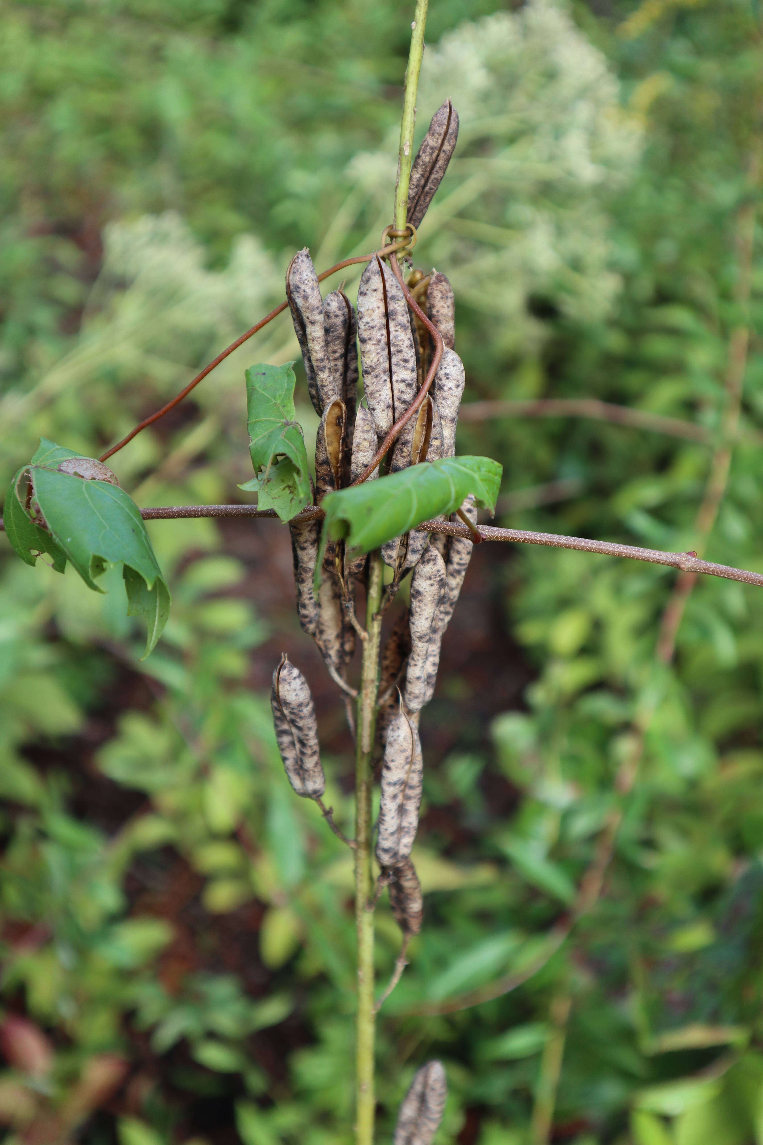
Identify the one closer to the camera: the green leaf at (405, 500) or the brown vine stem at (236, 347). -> green leaf
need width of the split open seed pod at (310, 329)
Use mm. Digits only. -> 6
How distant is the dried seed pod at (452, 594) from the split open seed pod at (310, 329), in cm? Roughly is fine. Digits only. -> 7
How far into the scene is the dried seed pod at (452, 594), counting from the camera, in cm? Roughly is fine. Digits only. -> 24
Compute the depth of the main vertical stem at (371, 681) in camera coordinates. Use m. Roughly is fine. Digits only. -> 0.23
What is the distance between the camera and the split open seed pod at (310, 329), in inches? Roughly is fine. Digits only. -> 9
